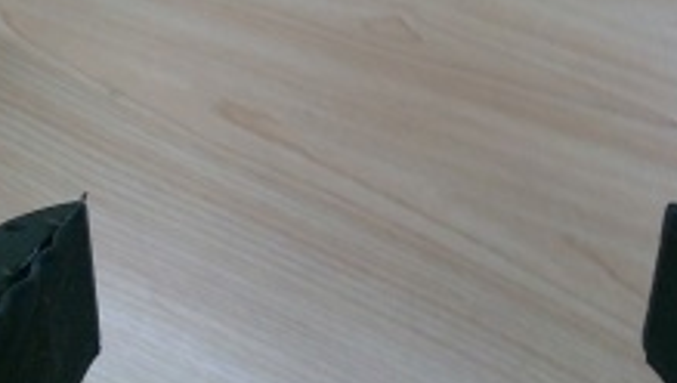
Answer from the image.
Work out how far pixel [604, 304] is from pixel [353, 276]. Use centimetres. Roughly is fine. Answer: 7cm
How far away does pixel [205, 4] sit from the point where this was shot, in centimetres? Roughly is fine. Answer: 24cm
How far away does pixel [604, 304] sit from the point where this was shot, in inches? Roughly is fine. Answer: 8in
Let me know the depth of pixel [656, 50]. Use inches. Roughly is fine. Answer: 10in
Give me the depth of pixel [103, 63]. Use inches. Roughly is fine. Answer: 9in
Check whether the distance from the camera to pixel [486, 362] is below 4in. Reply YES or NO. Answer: NO
